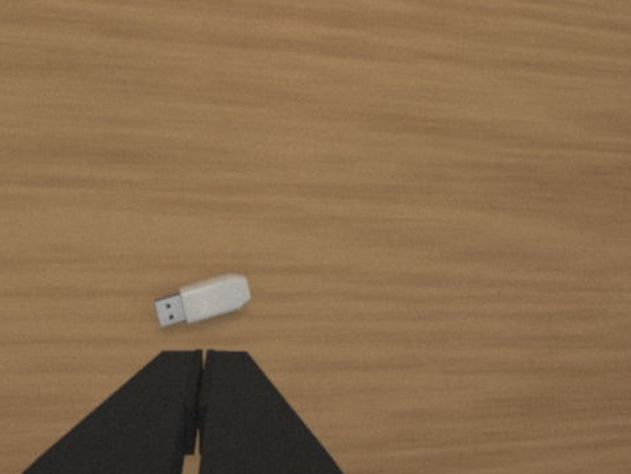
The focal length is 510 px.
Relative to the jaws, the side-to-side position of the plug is 0.4 inches to the left.
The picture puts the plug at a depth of 9.0 inches.
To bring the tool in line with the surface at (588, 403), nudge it right.
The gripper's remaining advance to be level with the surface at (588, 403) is 5.9 inches.
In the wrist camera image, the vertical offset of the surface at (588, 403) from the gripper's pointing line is 4.3 inches down.
